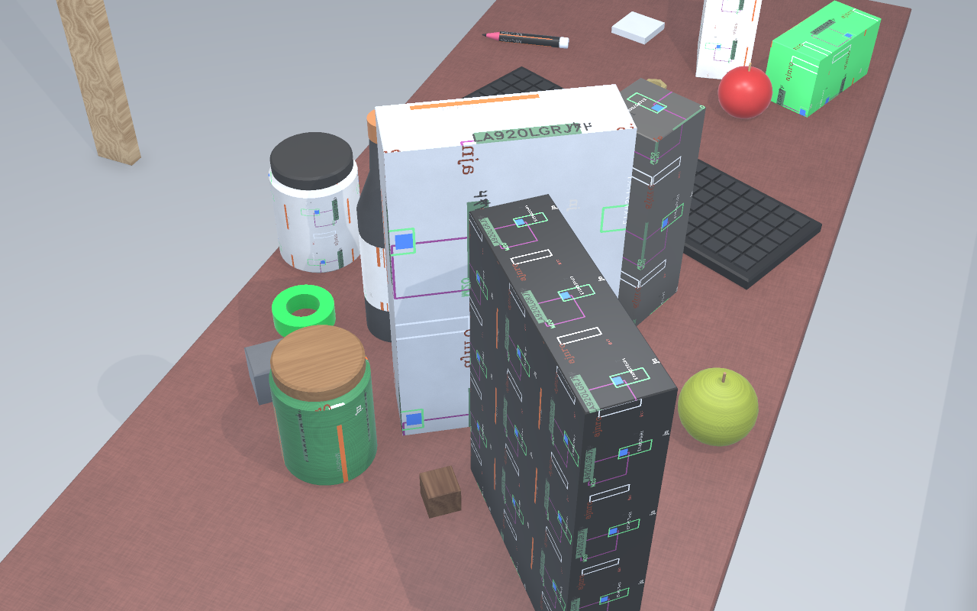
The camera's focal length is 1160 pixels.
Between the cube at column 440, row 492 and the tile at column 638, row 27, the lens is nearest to the cube.
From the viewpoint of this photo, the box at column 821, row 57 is 1.321 metres away.
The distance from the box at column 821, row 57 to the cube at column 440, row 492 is 0.721 metres.
